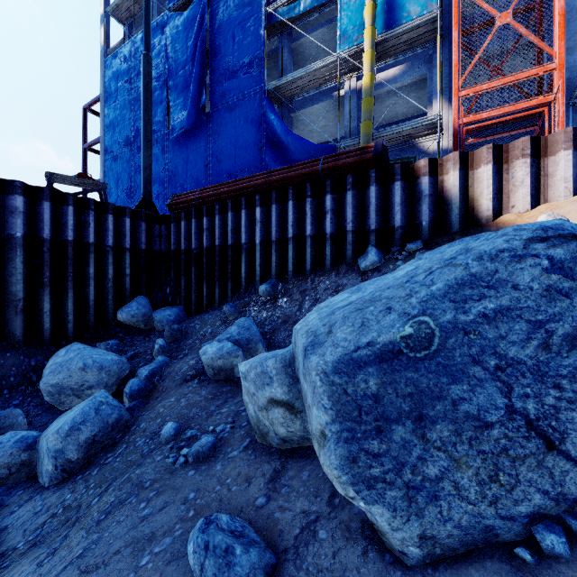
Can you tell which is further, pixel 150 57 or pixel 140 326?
pixel 150 57

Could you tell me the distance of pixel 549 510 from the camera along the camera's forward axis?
0.94m

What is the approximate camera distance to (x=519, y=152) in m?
4.79

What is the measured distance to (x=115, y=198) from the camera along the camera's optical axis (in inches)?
883

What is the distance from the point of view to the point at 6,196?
656 centimetres

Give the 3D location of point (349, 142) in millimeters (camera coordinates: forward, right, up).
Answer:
(12906, 2722, 6514)

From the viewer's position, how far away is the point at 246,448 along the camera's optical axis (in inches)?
93.4

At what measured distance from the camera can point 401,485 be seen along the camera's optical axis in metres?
1.03

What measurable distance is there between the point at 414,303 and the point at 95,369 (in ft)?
19.6

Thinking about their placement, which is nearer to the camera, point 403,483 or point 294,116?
point 403,483

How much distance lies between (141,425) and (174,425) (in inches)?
37.8

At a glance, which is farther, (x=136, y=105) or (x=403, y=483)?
(x=136, y=105)

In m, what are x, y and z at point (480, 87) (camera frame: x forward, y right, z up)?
(9.20, 6.13, 6.39)

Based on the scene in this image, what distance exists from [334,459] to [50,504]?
3.72 metres

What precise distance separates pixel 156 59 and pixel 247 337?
23.8 m

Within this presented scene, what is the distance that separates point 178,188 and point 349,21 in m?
12.6

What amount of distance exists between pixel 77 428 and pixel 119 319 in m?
4.84

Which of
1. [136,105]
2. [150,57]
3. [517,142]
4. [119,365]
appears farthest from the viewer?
[136,105]

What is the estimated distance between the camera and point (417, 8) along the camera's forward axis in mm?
11180

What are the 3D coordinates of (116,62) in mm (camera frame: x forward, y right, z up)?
(22359, -13311, 17503)

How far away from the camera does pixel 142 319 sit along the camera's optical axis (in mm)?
8039

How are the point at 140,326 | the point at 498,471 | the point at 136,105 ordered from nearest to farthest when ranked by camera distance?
the point at 498,471 → the point at 140,326 → the point at 136,105

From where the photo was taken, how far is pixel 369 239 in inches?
240
